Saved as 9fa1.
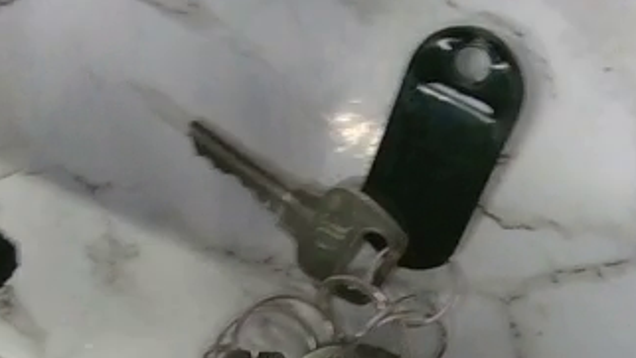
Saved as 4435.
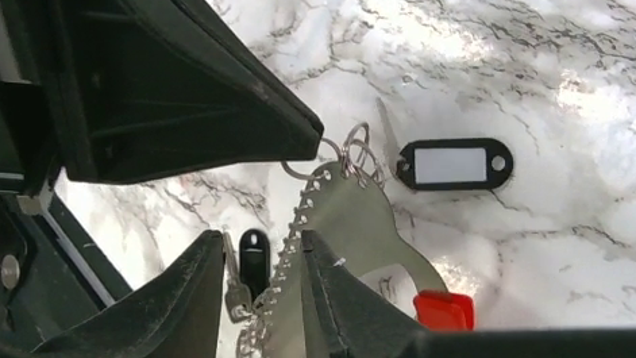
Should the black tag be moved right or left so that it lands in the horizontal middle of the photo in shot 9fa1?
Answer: left
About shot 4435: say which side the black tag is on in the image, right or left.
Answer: right
